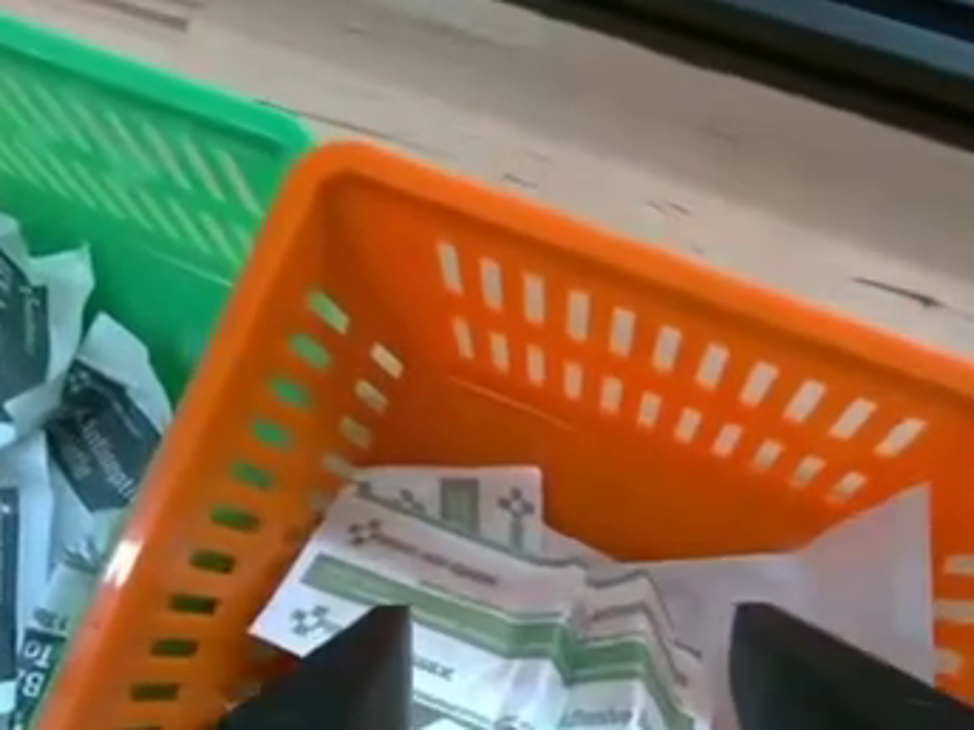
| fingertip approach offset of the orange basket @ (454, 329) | 66 millimeters |
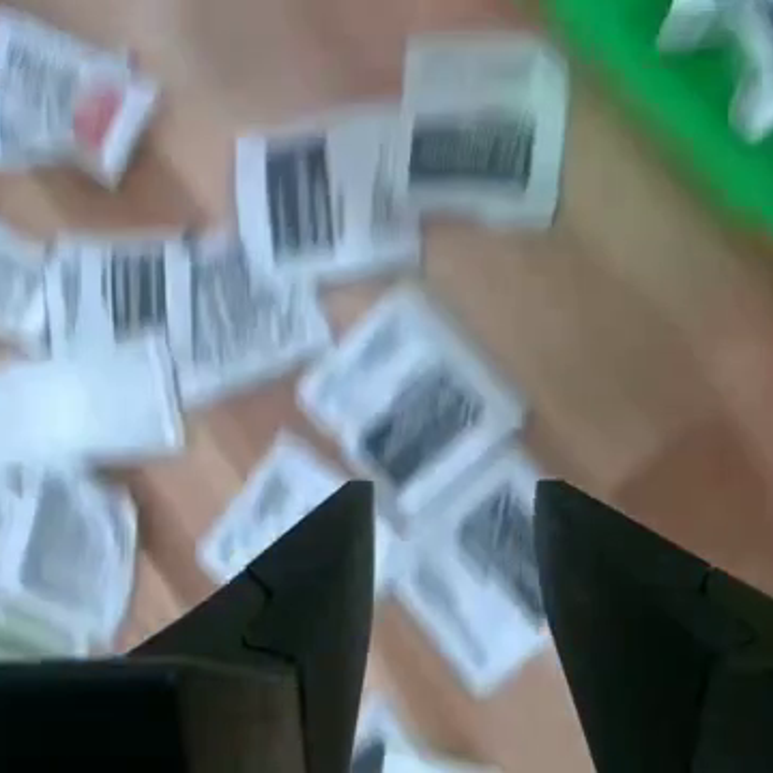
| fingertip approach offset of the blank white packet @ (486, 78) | 133 millimeters |
